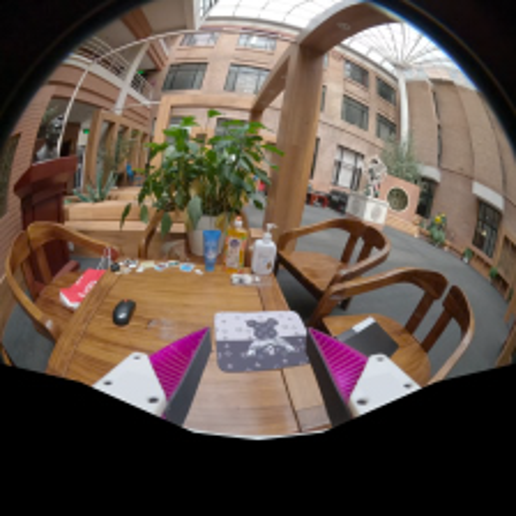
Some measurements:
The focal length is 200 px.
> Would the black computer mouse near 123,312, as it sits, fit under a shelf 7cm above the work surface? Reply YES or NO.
YES
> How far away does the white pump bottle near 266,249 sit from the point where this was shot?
76.5cm
